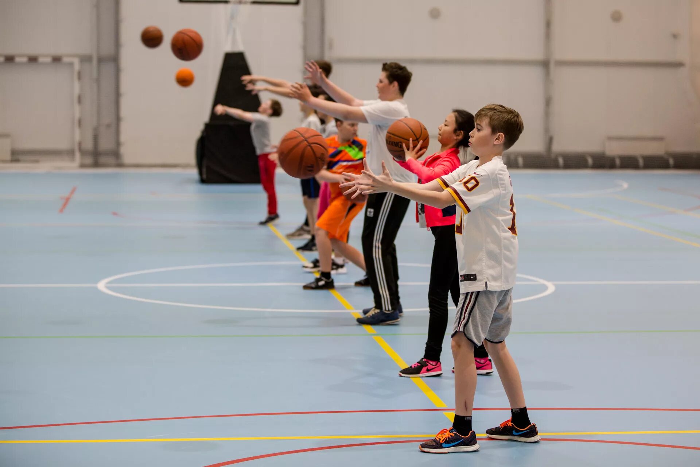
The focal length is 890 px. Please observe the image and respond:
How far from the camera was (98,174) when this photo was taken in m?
22.9

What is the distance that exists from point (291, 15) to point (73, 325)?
19.1 meters

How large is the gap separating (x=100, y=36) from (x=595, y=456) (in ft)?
75.1

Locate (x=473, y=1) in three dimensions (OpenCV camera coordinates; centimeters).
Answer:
(352, -664, 2561)

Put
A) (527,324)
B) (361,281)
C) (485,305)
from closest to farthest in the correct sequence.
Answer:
(485,305)
(527,324)
(361,281)

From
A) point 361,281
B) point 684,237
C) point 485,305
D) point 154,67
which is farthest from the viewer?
point 154,67

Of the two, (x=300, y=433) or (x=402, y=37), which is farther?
(x=402, y=37)

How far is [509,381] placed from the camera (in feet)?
14.5

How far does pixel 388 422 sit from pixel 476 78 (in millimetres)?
21985

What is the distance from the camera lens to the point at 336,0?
992 inches

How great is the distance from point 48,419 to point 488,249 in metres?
2.44

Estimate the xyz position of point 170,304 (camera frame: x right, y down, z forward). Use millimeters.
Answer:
(-1544, 614, 7707)

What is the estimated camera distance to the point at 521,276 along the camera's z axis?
930 cm

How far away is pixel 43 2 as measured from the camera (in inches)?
963

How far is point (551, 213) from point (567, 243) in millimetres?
3619

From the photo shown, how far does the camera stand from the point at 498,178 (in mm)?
4270

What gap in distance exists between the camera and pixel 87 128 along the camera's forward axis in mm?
24953

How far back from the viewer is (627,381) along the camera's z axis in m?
5.50

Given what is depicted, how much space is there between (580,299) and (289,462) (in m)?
4.69

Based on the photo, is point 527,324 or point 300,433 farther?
point 527,324

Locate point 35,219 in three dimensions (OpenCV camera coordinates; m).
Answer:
(-4.81, -0.21, 13.70)

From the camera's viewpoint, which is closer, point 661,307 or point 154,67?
point 661,307

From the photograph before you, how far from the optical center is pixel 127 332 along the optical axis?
667 cm
